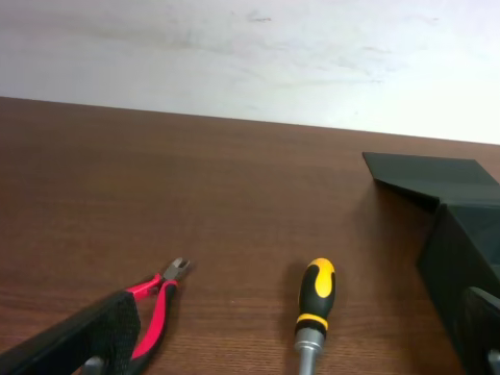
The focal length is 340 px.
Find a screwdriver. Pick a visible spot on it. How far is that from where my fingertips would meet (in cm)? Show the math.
Where the fingertips would meet: at (295, 307), depth ~ 9.5 cm
Screwdriver: at (318, 281), depth ~ 28.1 cm
Ahead = object depth - fingertip depth = 28.1 - 9.5 = 18.6 cm
Right of the fingertips ~ 1.7 cm
Down from the fingertips ~ 4.4 cm
Distance = sqrt(ahead**2 + right**2 + down**2) = sqrt(18.6**2 + 1.7**2 + 4.4**2) = 19.2 cm
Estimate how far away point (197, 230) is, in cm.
35.9
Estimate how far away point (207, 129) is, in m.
0.566
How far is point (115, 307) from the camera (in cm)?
8.5
